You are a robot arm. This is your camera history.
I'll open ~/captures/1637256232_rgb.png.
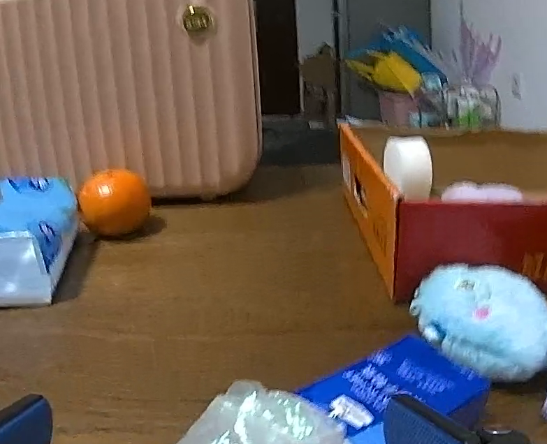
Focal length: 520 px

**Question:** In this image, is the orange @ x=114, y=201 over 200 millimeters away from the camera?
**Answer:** Yes.

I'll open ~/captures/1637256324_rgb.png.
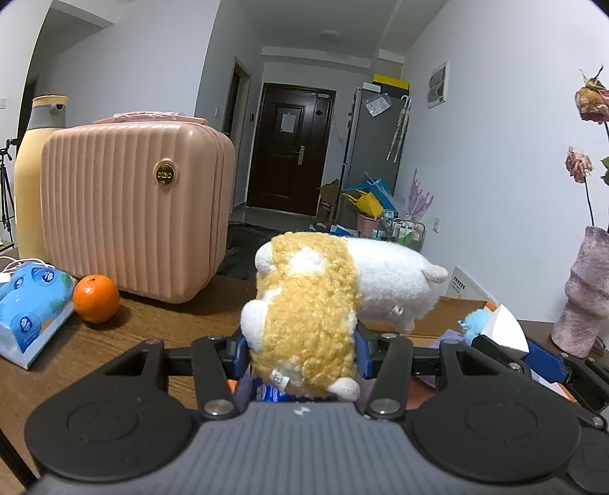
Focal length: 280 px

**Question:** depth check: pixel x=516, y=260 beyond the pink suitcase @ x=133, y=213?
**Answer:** Yes.

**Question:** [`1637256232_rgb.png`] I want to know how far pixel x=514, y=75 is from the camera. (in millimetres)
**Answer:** Roughly 1820 millimeters.

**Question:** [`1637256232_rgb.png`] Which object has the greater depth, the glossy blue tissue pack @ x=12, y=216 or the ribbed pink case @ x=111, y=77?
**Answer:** Probably the ribbed pink case.

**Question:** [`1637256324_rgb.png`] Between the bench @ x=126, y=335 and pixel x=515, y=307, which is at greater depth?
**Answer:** The more distant is pixel x=515, y=307.

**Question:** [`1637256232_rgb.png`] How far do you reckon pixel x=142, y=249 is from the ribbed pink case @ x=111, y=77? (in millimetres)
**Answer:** roughly 169 millimeters

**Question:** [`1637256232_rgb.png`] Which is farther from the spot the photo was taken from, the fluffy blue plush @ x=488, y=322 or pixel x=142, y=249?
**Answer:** Farther: pixel x=142, y=249

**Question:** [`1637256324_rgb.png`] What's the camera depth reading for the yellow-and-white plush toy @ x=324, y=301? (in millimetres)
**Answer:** It's roughly 128 millimeters from the lens.

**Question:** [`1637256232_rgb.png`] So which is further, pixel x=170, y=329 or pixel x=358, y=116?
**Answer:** It's pixel x=358, y=116.

